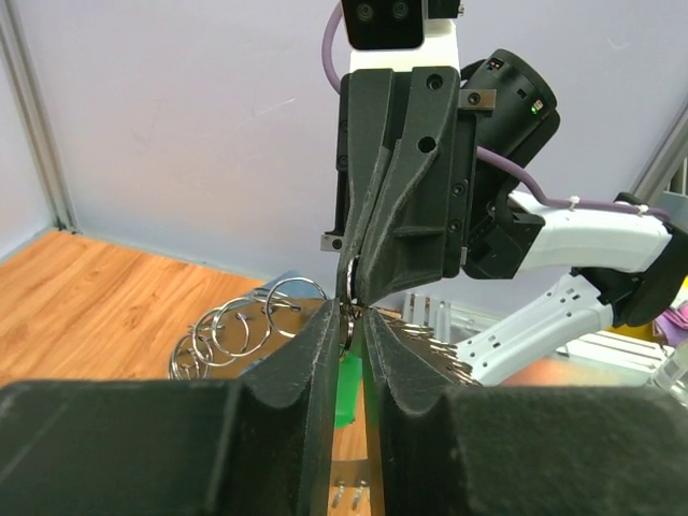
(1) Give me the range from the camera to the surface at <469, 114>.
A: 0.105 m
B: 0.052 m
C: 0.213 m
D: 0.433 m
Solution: C
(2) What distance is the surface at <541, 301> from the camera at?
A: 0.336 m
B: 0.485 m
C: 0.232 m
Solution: B
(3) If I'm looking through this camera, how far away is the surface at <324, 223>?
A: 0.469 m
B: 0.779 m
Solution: B
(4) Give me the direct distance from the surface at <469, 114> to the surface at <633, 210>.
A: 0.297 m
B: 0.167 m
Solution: A
